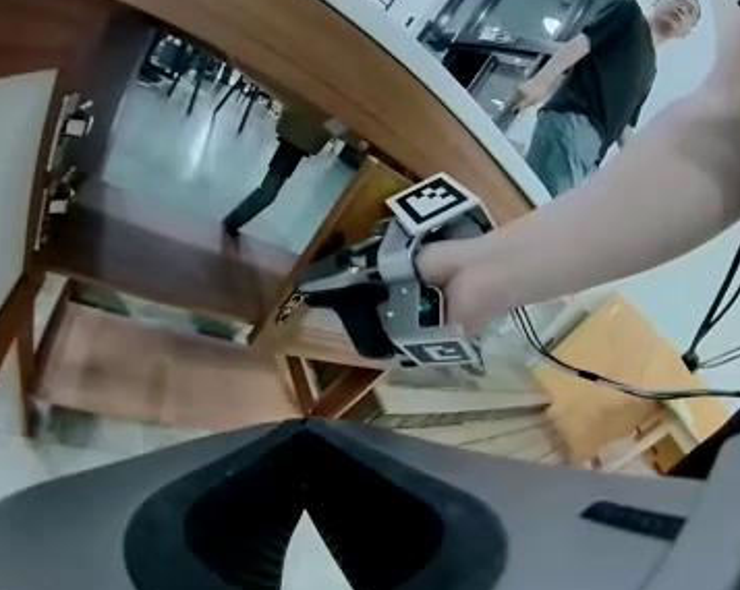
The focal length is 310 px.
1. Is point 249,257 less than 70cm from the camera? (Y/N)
Y
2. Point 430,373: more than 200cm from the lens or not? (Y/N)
N
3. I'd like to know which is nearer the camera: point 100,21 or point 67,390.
Point 100,21
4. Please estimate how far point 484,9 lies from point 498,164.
Approx. 529.2cm
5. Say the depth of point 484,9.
Approx. 353.4cm
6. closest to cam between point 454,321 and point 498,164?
Point 454,321
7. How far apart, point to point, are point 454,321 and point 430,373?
Approx. 94.7cm
